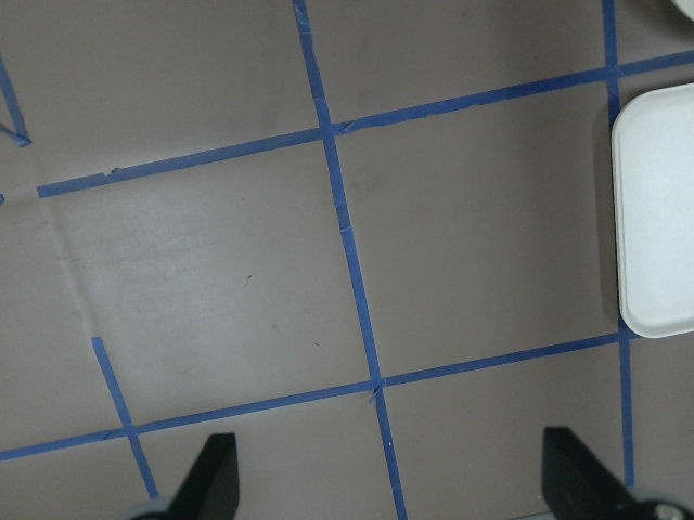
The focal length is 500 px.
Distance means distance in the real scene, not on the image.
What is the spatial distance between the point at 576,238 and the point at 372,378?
22.7 cm

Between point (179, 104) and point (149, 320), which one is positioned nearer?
point (179, 104)

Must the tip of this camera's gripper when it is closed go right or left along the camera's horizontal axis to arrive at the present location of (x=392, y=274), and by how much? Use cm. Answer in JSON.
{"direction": "right", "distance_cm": 2.7}

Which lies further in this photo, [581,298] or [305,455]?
[305,455]

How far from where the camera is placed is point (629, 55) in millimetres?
408

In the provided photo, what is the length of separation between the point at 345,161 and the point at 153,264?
19.3 centimetres

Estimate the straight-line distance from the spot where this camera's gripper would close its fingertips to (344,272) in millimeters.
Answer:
299

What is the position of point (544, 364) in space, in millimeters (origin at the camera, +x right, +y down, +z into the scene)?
(188, 101, 486)

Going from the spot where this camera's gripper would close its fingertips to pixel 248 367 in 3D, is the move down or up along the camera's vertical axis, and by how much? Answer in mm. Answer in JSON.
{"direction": "down", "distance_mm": 45}

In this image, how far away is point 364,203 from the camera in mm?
438

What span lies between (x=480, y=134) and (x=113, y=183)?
0.313m

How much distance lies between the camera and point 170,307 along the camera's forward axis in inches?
18.11

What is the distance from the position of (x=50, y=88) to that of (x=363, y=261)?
29.4cm

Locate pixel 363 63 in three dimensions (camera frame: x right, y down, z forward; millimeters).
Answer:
(12, -159, 406)

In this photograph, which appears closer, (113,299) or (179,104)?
(179,104)

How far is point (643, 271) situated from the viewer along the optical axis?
0.459m

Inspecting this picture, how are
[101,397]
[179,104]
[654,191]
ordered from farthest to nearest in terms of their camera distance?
[101,397]
[654,191]
[179,104]

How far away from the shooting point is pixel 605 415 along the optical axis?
503 mm

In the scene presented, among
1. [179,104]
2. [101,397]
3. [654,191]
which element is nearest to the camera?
[179,104]

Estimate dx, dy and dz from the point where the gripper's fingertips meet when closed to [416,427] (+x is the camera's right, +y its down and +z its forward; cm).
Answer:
(5.6, 10.9, 34.2)

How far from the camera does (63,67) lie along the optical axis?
40.2 centimetres

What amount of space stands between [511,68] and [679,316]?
0.926 ft

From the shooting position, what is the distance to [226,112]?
41.4cm

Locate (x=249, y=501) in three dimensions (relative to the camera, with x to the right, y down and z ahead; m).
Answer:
(-0.103, 0.251, 0.523)

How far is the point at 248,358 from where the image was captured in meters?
0.477

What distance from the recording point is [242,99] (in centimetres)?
41.2

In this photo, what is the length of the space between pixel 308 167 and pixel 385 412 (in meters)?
0.248
